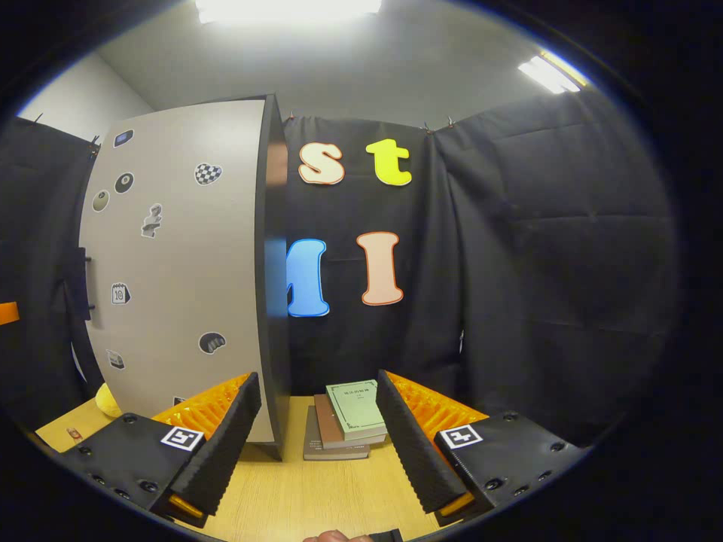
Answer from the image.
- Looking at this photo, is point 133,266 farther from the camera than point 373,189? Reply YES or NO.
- NO
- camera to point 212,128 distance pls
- 27.7 cm.
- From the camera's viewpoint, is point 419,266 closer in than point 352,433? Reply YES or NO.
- NO
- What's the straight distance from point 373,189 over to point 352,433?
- I'd say 95.0 cm.
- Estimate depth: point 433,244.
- Looks like 94.2 cm.
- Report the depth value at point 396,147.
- The depth is 99.1 cm.
